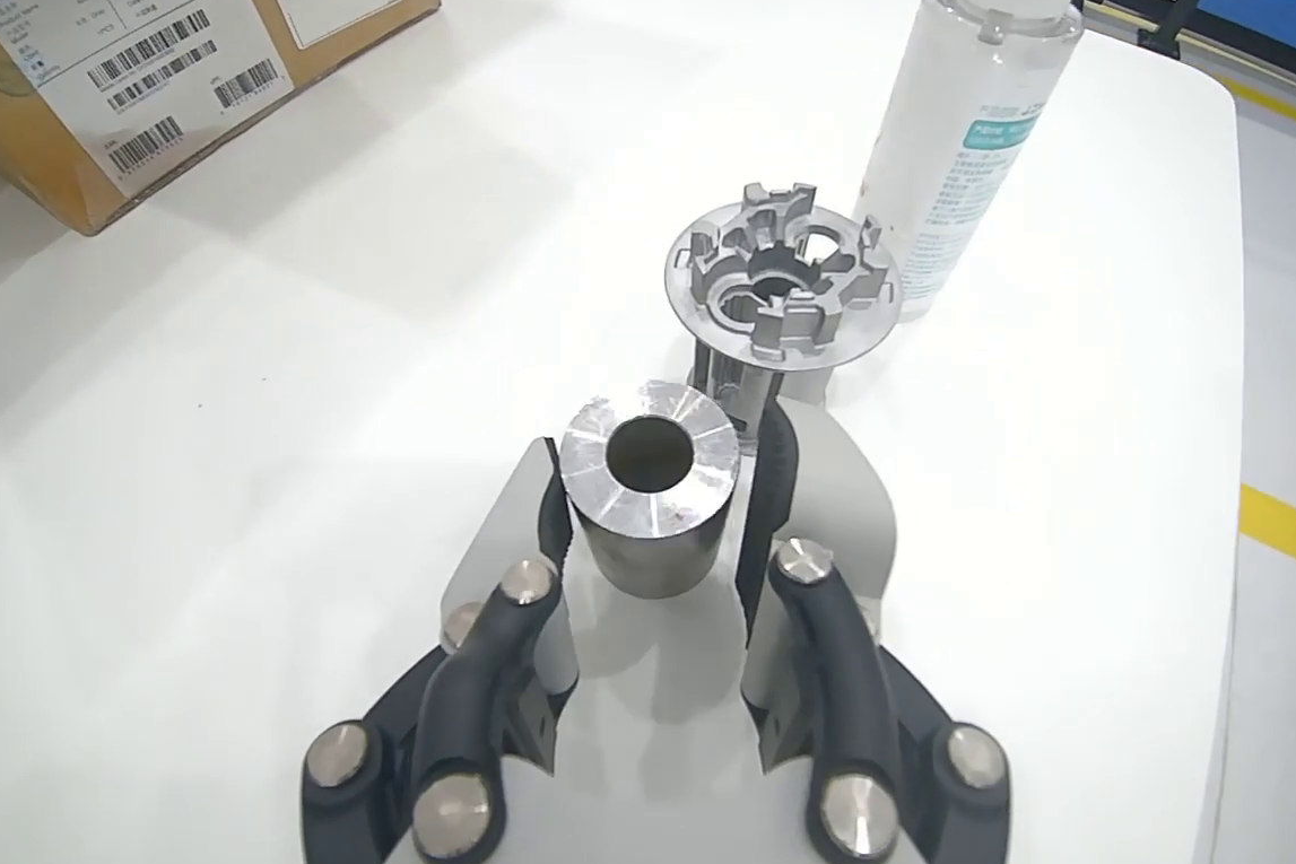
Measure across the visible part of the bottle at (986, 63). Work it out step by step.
True size ≈ 3.8 cm
Opposite edges: (913, 25), (1051, 97)
Size in the image = sqrt((1051 - 913)^2 + (97 - 25)^2) = 156 px
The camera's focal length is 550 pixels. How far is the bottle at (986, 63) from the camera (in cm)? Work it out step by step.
Depth = focal length * true size / size in the image = 550 * 3.8 / 156 = 13.4 cm
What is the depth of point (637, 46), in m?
0.286
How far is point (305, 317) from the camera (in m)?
0.195
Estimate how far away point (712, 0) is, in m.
0.315
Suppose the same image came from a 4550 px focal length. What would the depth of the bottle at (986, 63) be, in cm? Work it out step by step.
Depth = focal length * true size / size in the image = 4550 * 3.8 / 156 = 110.8 cm
